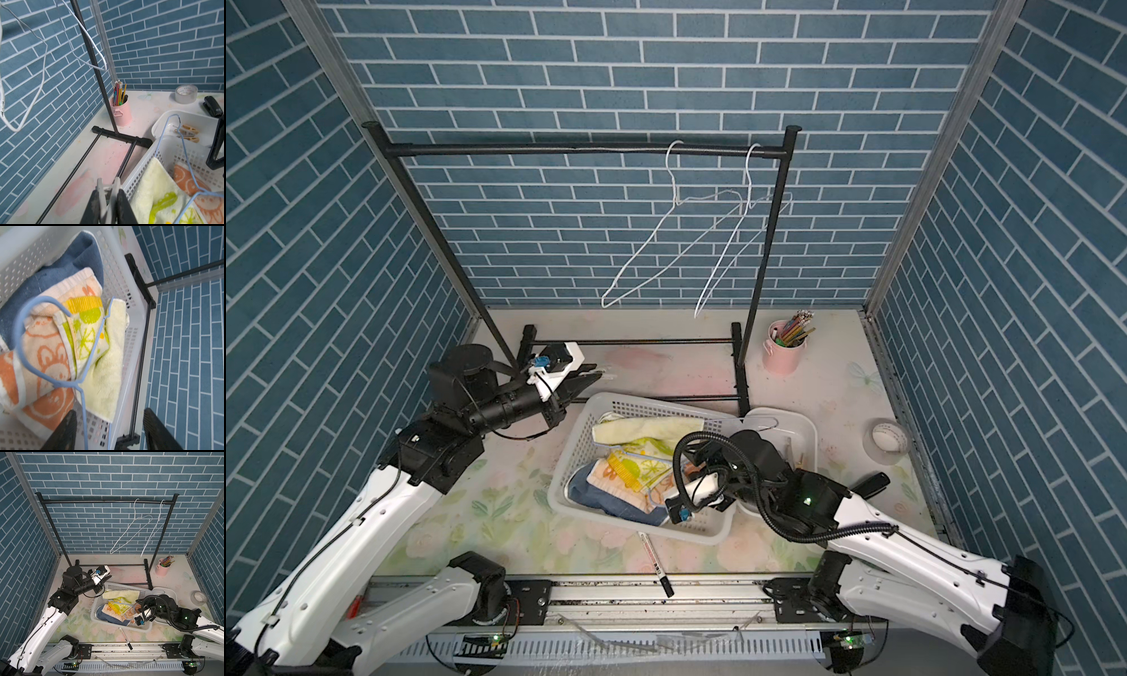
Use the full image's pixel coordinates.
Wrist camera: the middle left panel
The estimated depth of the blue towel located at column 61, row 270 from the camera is 21 centimetres.
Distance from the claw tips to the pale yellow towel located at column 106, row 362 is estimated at 14 centimetres.
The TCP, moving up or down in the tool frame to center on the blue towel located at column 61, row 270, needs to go 9 centimetres up.
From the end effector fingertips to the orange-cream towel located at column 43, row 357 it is 10 centimetres.
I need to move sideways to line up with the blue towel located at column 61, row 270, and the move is 8 centimetres to the left.
